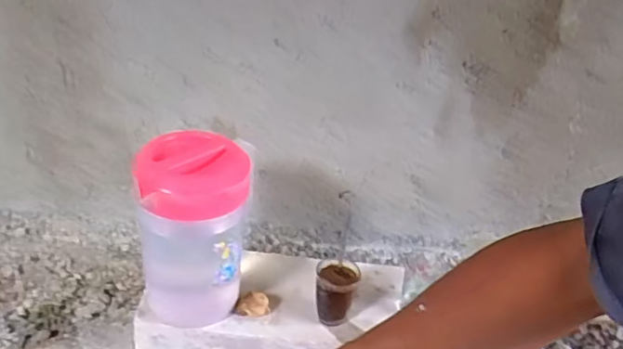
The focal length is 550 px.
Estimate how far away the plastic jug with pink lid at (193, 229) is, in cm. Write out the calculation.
Endpoints: (192, 129), (192, 328)
Physical size ≈ 28.7 cm
Apparent size = 328 − 129 = 199 px
Depth = focal length × physical size / apparent size = 550 × 28.7 / 199 = 79.3 cm
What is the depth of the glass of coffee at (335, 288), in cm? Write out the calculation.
Endpoints: (335, 259), (335, 326)
Physical size ≈ 10.2 cm
Apparent size = 326 − 259 = 67 px
Depth = focal length × physical size / apparent size = 550 × 10.2 / 67 = 83.7 cm
